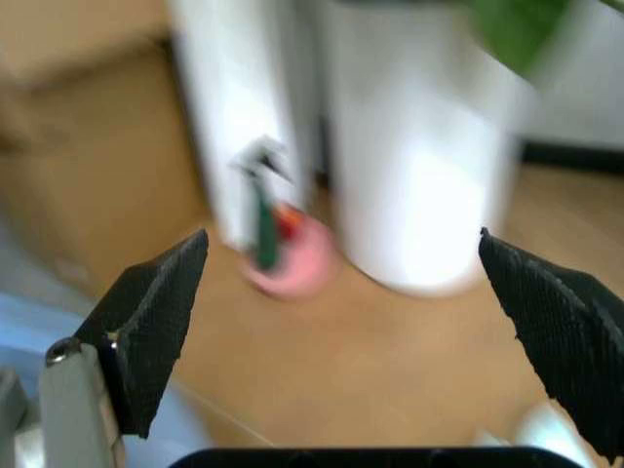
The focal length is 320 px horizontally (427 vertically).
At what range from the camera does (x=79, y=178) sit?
0.612 metres

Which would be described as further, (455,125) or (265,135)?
(265,135)

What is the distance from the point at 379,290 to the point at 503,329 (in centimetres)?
23.7

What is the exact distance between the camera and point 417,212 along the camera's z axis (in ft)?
1.849

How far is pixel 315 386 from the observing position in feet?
1.838

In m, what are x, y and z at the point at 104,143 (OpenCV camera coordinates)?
(-0.417, -0.142, 0.640)

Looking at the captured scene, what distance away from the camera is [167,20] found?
0.647 meters

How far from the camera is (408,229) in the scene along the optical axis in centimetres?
58.8

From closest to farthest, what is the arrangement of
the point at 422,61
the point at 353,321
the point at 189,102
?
the point at 422,61 < the point at 353,321 < the point at 189,102

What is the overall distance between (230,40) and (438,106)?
0.420m

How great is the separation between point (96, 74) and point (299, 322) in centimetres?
53.6

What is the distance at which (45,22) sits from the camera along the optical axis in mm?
499

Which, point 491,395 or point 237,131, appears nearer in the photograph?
point 491,395

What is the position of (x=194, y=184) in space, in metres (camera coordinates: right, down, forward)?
(-0.311, -0.105, 0.857)

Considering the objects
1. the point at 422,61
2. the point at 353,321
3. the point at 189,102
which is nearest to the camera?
the point at 422,61

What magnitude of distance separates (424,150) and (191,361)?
520 millimetres

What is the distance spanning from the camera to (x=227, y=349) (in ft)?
2.070

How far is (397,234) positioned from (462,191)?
0.129 m

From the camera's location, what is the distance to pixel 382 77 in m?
0.493

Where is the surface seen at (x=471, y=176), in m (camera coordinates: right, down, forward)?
(0.267, -0.073, 0.518)

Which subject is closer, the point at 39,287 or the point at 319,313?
the point at 319,313

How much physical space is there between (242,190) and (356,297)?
0.327m

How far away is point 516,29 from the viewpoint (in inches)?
13.40
